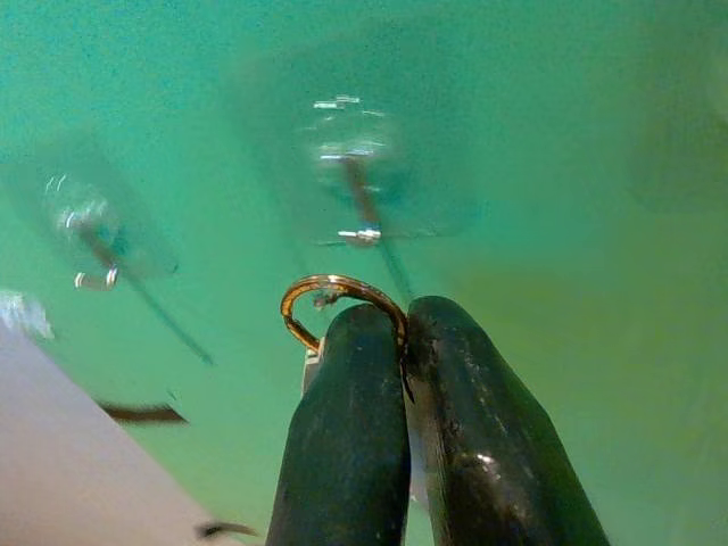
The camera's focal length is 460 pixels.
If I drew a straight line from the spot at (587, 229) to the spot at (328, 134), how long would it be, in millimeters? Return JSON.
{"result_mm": 76}

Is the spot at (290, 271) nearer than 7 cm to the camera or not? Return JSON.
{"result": false}

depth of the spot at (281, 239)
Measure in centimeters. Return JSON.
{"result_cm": 15.4}

